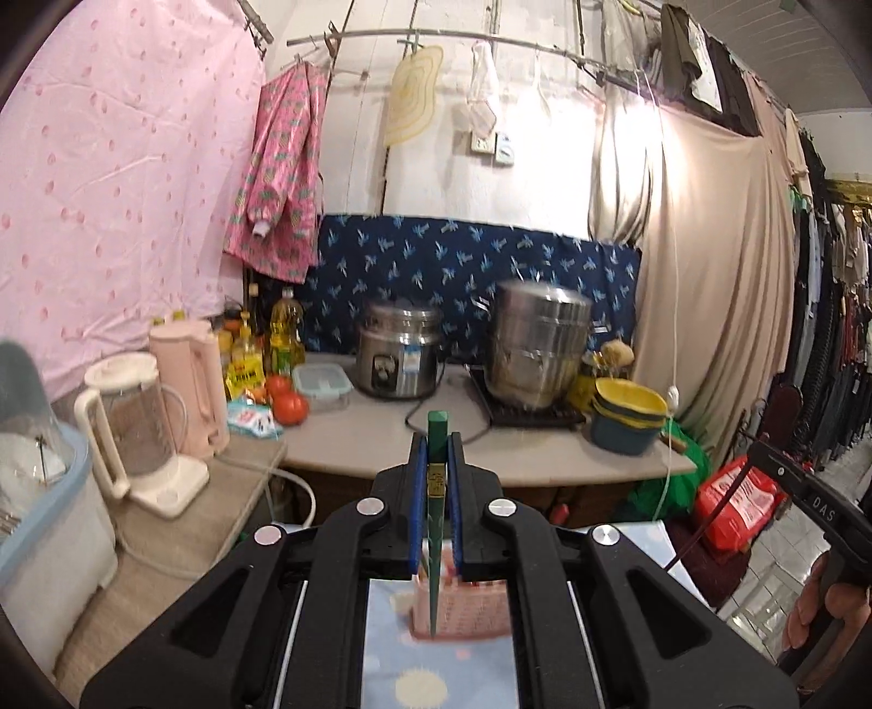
Prompt: Planning a pinch grasp on the rice cooker: how wide is it, in millimeters?
Response: 221

Prompt: As seen in the photo, which lies farther from the camera: the pink perforated utensil basket or the counter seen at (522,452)?
Response: counter

Prompt: Say how far the rice cooker seen at (400,355) is from the pink perforated utensil basket seen at (464,610). Measure in millimeters.
Response: 658

Prompt: The steel steamer pot seen at (537,349) to the counter, how far, in millimeters?
Response: 253

